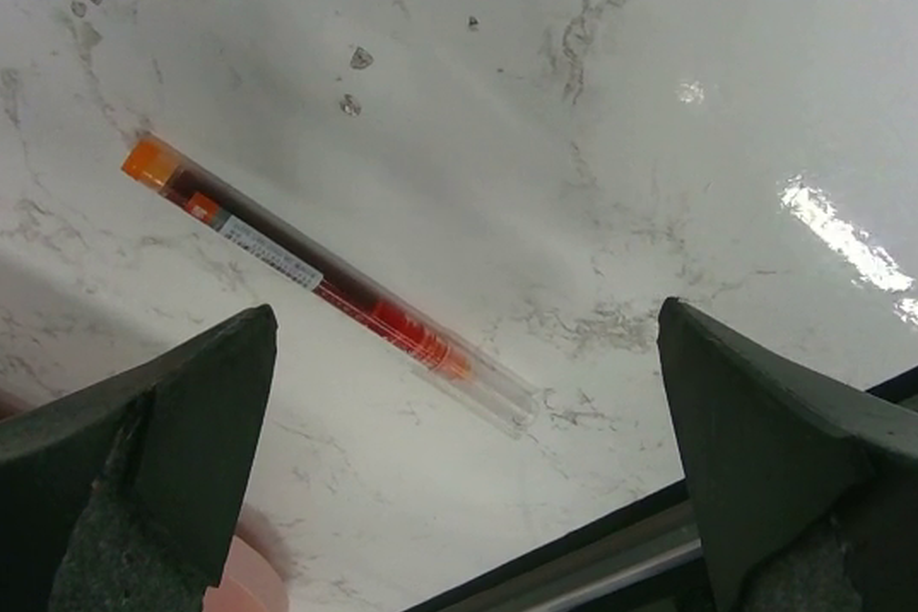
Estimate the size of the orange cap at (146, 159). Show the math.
Real size ≈ 1.1 cm
Endpoints: (133, 151), (172, 176)
Size in pixels = √((172 - 133)² + (176 - 151)²) = 46 px
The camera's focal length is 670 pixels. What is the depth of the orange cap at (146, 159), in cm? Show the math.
Depth = focal length · real size / size in pixels = 670 · 1.1 / 46 = 16.0 cm
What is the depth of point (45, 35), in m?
0.155
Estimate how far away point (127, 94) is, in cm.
16.3
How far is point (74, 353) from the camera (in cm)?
22.8
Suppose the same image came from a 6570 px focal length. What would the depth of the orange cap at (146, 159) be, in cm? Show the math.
Depth = focal length · real size / size in pixels = 6570 · 1.1 / 46 = 157.1 cm
